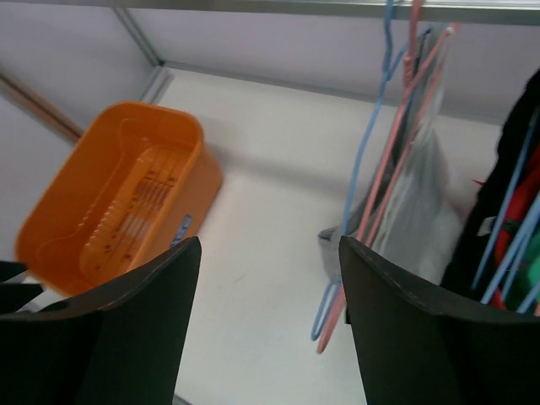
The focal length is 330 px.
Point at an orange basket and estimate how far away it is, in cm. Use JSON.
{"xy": [136, 187], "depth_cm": 77.7}
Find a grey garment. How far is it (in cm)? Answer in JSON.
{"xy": [329, 236], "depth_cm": 58.1}
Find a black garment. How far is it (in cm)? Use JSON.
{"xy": [458, 278], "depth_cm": 31.7}
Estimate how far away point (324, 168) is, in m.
0.70
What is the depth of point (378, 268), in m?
0.10
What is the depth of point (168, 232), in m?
0.58
